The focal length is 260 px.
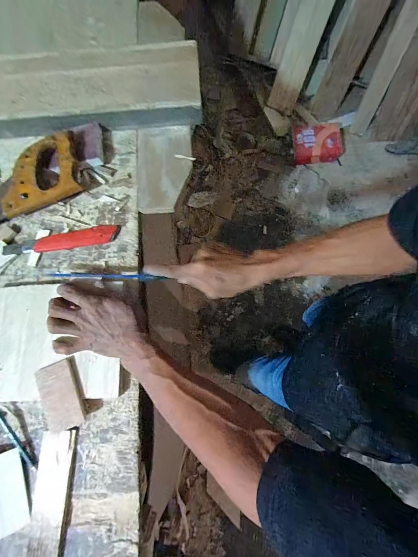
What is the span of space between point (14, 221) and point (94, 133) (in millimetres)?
216

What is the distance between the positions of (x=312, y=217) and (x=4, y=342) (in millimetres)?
1379

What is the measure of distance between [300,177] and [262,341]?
911mm

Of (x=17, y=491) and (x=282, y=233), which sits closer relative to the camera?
(x=17, y=491)

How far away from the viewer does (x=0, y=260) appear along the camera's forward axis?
442 mm

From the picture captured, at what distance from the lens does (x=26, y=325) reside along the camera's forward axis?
0.40 metres

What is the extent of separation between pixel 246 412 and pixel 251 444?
32 millimetres

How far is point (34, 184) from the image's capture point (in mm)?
440

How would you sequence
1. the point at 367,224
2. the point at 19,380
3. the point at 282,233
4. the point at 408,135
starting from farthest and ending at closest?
1. the point at 408,135
2. the point at 282,233
3. the point at 19,380
4. the point at 367,224

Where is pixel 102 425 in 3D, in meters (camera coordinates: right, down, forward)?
(-0.158, 0.217, 0.386)

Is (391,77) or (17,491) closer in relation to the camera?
(17,491)

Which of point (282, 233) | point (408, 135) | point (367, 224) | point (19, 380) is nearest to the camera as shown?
point (367, 224)

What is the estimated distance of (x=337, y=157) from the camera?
1.42 m

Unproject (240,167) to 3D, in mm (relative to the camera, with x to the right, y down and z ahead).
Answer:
(174, -616, 1443)

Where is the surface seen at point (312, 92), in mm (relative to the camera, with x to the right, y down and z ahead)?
(615, -1110, 1556)

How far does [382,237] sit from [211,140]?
1.38 metres

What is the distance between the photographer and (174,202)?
0.47 m

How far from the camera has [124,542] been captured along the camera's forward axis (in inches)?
13.92

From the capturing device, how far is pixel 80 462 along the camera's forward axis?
374 mm

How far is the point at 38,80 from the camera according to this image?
0.52 m

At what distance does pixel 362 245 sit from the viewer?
1.077ft

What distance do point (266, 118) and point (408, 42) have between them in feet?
2.52

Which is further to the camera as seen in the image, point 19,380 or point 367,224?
point 19,380
